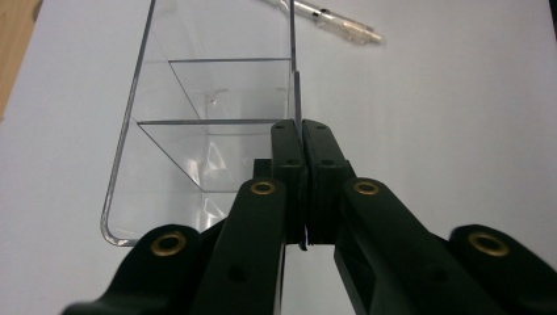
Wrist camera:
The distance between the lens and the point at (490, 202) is twenty centimetres.
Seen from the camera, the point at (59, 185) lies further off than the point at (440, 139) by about four centimetres.
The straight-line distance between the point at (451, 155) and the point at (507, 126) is five centimetres.
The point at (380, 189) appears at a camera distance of eight centimetres.
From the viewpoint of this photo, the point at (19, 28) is thirty-four centimetres away.
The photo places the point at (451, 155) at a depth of twenty-two centimetres.
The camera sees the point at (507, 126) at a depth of twenty-one centimetres.
